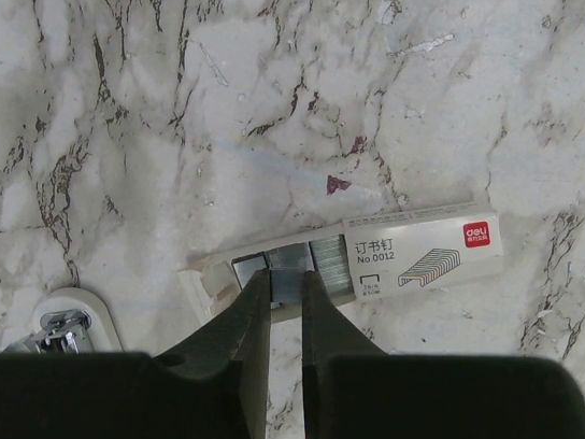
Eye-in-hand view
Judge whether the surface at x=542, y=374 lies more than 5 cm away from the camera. No.
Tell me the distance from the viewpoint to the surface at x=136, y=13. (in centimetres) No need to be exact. 14 cm.
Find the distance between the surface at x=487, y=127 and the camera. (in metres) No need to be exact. 0.16 m.
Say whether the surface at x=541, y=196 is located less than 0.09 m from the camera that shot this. No.
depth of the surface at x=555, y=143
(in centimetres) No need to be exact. 16 cm.
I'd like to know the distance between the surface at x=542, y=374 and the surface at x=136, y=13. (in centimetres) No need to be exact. 15 cm.
